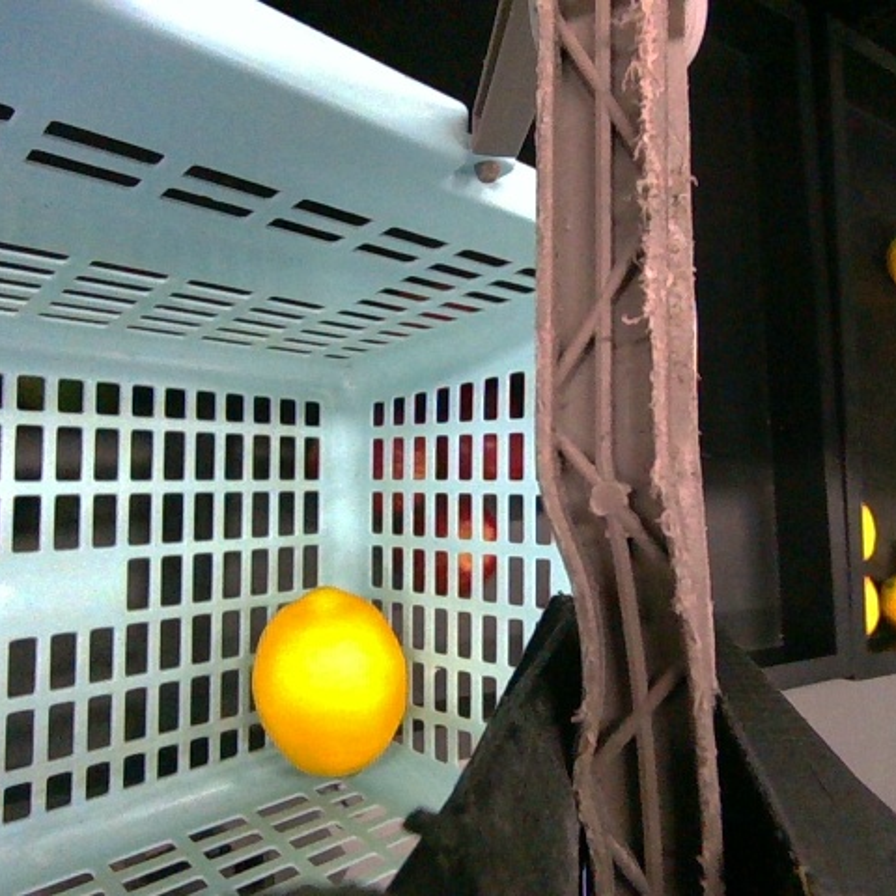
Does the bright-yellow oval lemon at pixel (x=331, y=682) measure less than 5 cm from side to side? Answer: no
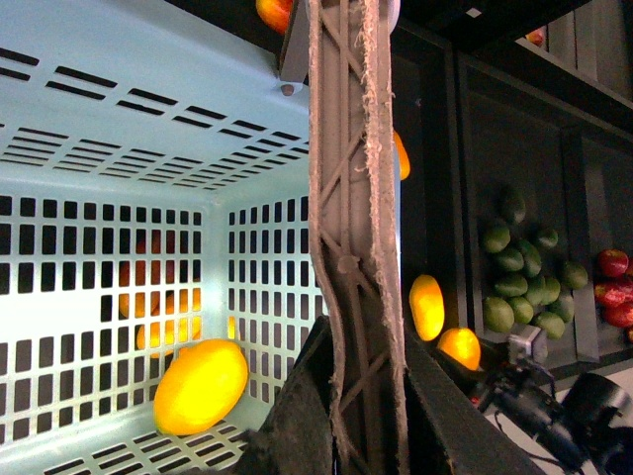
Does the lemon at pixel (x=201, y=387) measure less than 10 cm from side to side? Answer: yes
